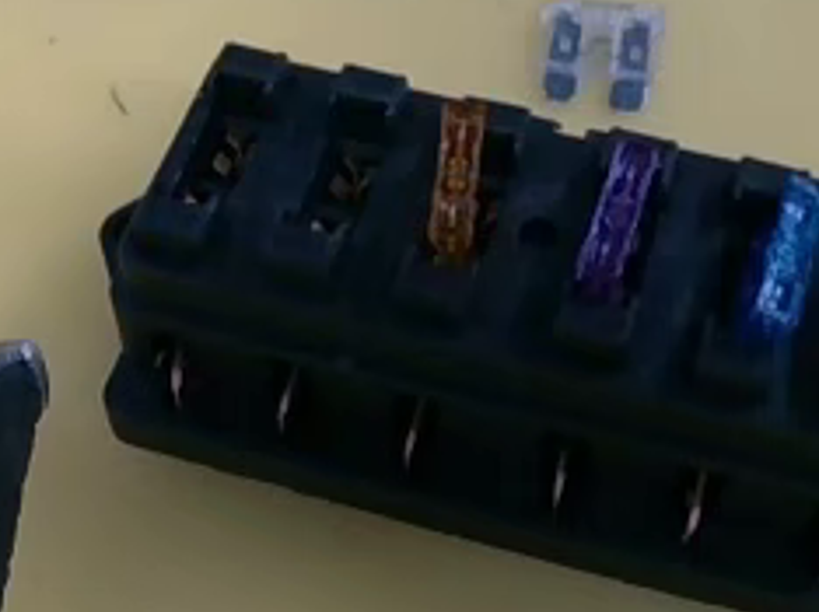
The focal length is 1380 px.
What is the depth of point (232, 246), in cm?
14.9
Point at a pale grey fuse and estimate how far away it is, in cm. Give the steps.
Pixel: (607, 54)
Edges: (543, 48), (654, 60)
Span in pixels = sqrt((654 - 543)^2 + (60 - 48)^2) = 112 px
Physical span: about 1.6 cm
Distance from the camera = focal length * physical span / span in pixels = 1380 * 1.6 / 112 = 19.7 cm
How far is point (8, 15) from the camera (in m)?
0.204
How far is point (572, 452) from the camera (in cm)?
15.0
